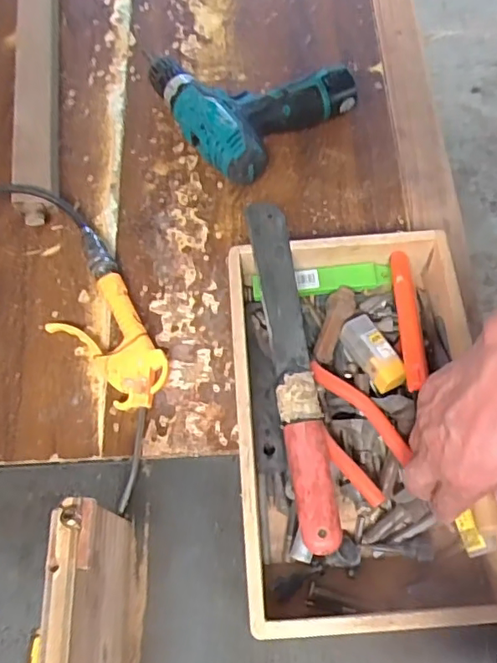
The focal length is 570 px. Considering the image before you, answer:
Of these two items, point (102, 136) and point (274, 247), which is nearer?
point (274, 247)

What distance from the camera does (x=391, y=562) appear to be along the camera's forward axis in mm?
445

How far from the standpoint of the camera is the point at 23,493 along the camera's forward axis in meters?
0.50

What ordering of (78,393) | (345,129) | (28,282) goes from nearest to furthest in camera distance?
(78,393) < (28,282) < (345,129)

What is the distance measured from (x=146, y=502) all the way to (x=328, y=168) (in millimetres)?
415

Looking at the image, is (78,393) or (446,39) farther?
(446,39)

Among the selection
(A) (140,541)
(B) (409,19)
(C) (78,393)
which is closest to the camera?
(A) (140,541)

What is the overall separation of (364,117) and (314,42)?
15.5 centimetres

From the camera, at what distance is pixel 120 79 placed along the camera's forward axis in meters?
0.73

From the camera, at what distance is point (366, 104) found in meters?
0.70

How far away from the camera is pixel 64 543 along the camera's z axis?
0.35 metres

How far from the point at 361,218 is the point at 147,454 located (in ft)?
1.10

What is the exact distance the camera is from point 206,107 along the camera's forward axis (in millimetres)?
634

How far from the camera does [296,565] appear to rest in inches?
17.53

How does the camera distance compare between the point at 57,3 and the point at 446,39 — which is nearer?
the point at 57,3

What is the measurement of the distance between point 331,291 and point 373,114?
0.28 meters

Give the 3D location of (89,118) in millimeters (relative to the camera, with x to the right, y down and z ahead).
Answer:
(-192, -256, 709)

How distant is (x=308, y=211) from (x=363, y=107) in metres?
0.17

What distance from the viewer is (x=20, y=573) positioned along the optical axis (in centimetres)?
47.4

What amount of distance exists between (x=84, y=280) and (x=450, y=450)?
403 millimetres

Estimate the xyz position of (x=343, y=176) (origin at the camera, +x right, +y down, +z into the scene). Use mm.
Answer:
(108, -175, 651)

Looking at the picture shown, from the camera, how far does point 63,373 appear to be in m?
0.56

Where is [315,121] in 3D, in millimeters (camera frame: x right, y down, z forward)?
(79, -243, 676)
